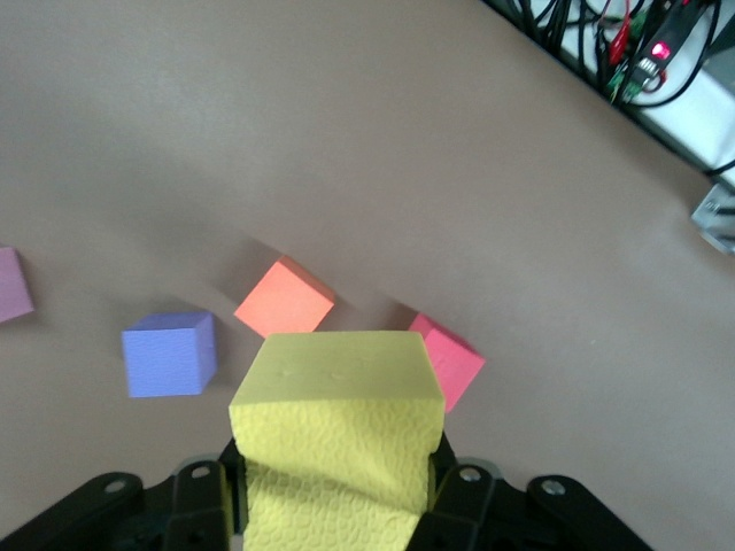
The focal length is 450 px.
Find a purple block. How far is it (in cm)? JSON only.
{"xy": [169, 349], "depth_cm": 38.0}
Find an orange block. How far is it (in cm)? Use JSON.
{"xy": [289, 301], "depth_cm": 38.2}
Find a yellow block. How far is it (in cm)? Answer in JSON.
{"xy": [338, 412], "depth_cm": 12.1}
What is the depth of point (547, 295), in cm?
46.4
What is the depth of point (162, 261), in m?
0.426
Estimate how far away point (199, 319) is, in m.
0.409
